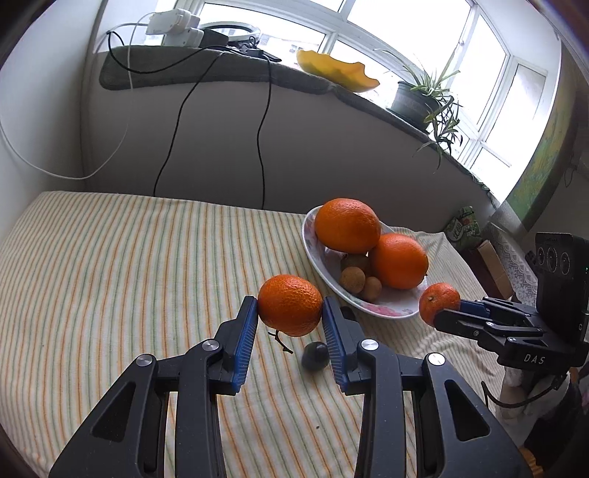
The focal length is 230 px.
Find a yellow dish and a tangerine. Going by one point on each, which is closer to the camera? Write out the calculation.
Yellow dish: pixel (337, 70), depth: about 32.7 cm
Tangerine: pixel (290, 310), depth: about 10.6 cm
Comparison: 10.6 < 32.7
Closer to the camera: tangerine
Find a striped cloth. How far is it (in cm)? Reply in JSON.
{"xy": [110, 276], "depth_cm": 15.0}
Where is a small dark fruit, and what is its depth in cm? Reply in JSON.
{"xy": [315, 356], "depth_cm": 15.4}
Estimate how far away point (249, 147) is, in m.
0.393
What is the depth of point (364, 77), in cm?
33.2
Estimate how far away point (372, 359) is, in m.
0.069
